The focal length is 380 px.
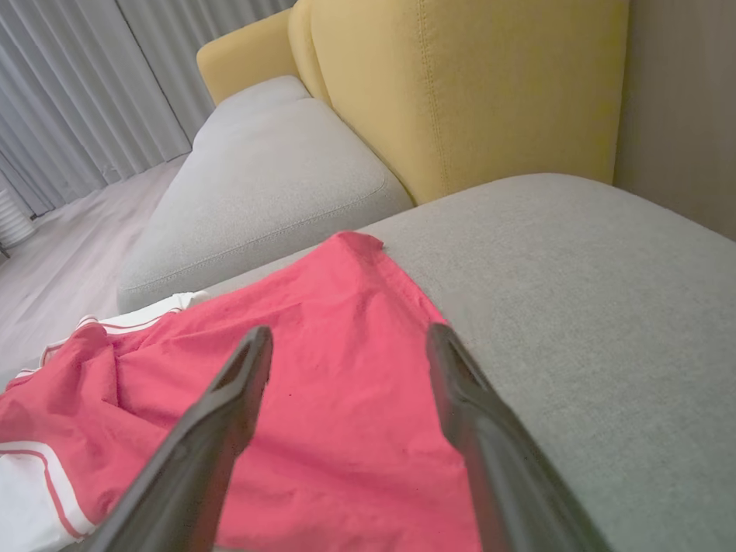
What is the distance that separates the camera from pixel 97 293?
4.955ft

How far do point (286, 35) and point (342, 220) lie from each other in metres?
2.37

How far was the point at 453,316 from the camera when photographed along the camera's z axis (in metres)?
0.29

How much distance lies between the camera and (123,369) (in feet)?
1.02

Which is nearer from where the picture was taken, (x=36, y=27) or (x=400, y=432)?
(x=400, y=432)

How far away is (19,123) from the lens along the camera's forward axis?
10.015 ft

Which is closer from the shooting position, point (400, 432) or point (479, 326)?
point (400, 432)

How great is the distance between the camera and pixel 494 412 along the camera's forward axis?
0.08 m

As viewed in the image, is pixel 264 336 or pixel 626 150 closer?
pixel 264 336

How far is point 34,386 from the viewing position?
11.35 inches

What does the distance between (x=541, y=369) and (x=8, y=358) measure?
1.81m

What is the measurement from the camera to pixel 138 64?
309.4 cm

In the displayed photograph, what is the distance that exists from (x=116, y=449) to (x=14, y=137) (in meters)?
4.22

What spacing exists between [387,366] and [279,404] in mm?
77

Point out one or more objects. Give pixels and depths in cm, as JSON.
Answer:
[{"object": "yellow backrest", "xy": [467, 90], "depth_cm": 52.8}, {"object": "red cloth", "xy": [328, 416], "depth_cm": 23.5}]

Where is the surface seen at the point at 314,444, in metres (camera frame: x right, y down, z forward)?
(-0.032, 0.100, 0.219)

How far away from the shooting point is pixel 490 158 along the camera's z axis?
58.0 cm

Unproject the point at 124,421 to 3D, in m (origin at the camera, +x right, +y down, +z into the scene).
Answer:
(-0.175, 0.104, 0.256)
